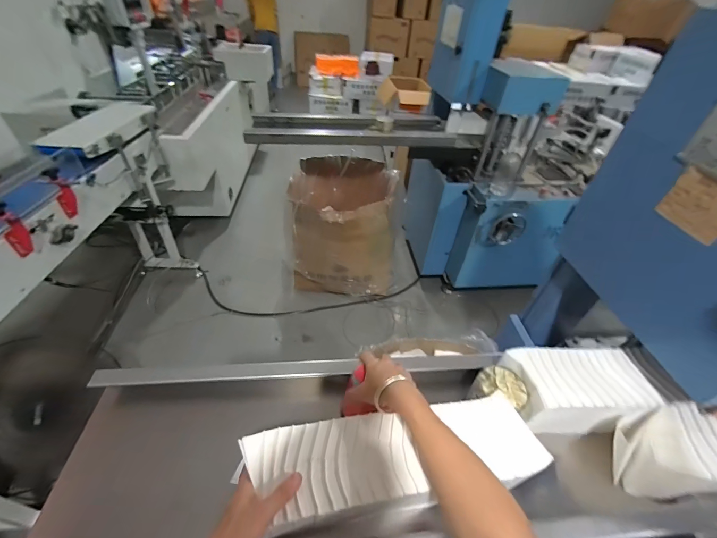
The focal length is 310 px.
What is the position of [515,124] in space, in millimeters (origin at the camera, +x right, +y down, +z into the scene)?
(770, -707, 1514)

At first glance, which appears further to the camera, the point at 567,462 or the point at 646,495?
the point at 567,462

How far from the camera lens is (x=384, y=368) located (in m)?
0.491

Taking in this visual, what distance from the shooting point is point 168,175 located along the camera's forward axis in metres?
1.787

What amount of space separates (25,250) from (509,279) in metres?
1.984

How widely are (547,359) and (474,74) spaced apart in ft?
4.534

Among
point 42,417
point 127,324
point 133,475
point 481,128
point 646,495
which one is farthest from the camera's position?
point 127,324

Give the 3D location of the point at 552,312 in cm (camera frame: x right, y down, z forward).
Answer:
(51.8, 11.7, 82.3)

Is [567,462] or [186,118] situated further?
[186,118]

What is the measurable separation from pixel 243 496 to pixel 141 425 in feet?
1.190

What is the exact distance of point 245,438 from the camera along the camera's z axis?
44.3 cm

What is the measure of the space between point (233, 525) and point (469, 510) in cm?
26.0

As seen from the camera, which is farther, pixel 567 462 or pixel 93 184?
pixel 93 184

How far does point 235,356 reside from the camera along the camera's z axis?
1.651m

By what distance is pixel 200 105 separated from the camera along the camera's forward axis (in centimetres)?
235.2

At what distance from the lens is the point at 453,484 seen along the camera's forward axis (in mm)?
351

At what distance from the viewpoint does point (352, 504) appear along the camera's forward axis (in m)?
0.392

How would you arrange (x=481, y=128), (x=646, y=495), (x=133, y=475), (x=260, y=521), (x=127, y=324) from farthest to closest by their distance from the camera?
(x=127, y=324) → (x=481, y=128) → (x=133, y=475) → (x=646, y=495) → (x=260, y=521)

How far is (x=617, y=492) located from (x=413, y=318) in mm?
1209

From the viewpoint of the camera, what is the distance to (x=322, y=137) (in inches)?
55.92

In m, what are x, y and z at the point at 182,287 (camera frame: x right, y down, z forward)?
(-1.141, 0.119, 2.013)

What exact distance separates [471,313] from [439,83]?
1.322m

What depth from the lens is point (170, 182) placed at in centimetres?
181.0
